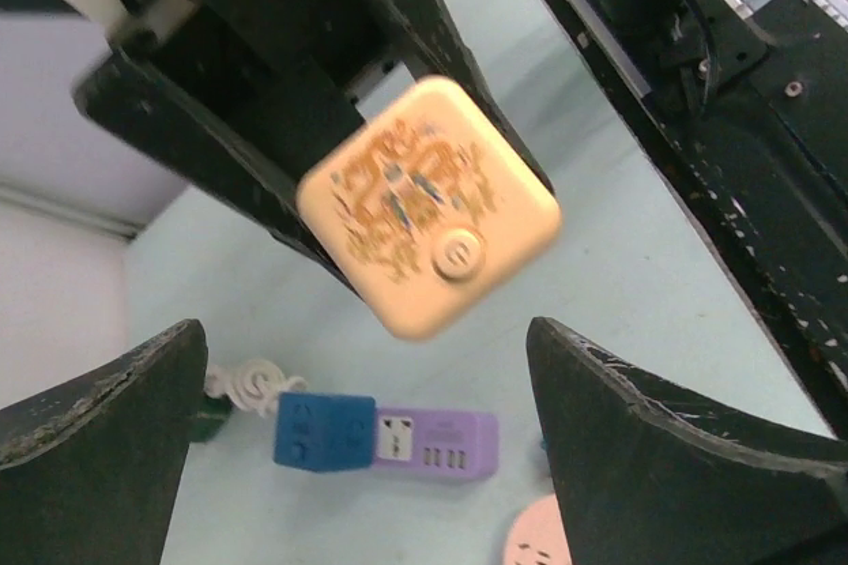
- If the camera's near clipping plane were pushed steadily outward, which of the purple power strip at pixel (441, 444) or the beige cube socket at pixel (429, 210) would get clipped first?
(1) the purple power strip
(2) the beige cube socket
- 2
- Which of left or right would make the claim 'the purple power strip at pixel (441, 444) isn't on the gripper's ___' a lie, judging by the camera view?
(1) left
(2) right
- 2
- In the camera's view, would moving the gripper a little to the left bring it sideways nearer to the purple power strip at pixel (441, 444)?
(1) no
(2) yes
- 1
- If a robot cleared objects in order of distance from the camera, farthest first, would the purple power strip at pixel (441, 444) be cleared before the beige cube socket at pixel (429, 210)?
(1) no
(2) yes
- 2
